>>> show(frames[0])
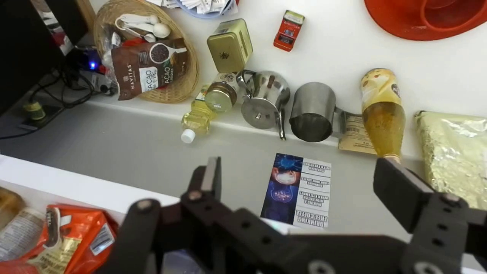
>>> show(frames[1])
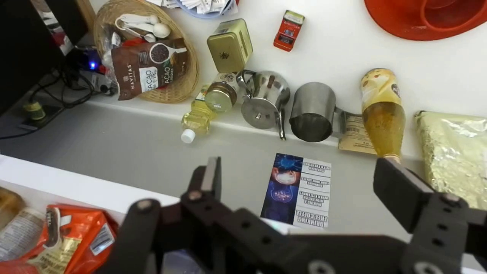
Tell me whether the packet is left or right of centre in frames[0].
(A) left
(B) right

(A) left

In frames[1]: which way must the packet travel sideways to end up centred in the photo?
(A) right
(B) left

(A) right

